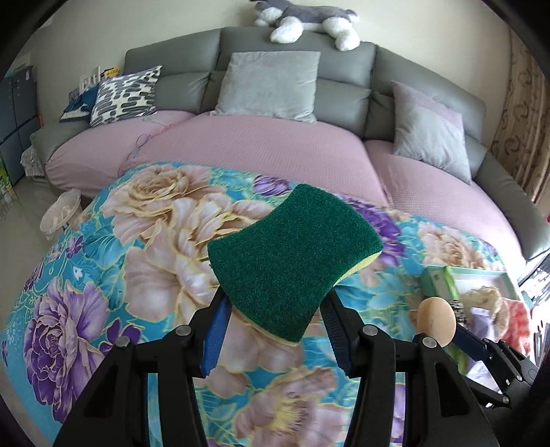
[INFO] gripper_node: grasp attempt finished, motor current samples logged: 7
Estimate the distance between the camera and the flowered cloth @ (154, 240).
26.7 cm

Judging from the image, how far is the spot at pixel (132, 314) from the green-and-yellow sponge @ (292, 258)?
20.9 cm

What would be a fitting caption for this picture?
A robot gripper holds a green and yellow sponge in a living room.

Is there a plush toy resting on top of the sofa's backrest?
Yes, there is.

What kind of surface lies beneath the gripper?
It is a surface covered with a turquoise cloth printed with large flowers.

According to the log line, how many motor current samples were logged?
7 samples

